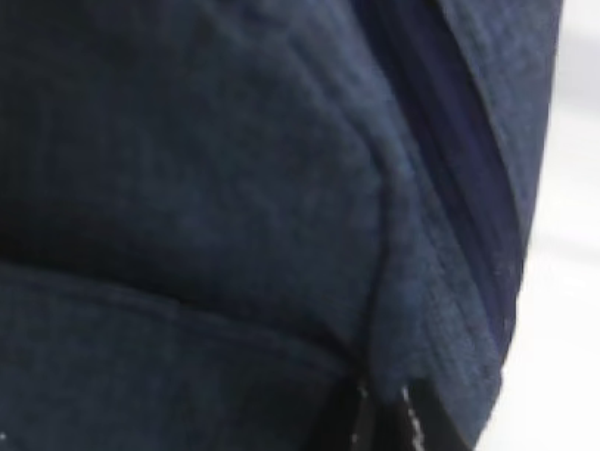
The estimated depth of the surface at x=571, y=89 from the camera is 332 mm.
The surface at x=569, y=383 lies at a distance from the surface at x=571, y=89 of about 150 mm.
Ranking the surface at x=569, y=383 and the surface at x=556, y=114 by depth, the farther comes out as the surface at x=556, y=114.
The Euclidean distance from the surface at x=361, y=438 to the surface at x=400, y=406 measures 11 mm.
